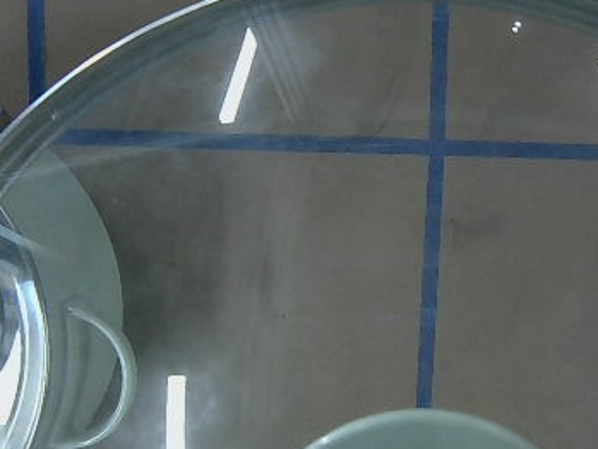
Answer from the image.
What's the length of the vector from the spot at (429, 281) to the spot at (482, 124)?
A. 6.3 cm B. 10.3 cm C. 16.8 cm D. 3.8 cm
B.

Depth estimate for the spot at (429, 281), please.
A. 49.5 cm B. 29.5 cm C. 10.5 cm D. 17.6 cm
A.

How far does the camera sit from the spot at (352, 65)?
A. 78.5 cm B. 44.7 cm
B.

I'd like to know the distance between the spot at (307, 160) and the spot at (352, 65).
A. 10.8 cm B. 7.2 cm
B.

the spot at (151, 263) further than 30 cm from cam
A. Yes B. No
A.

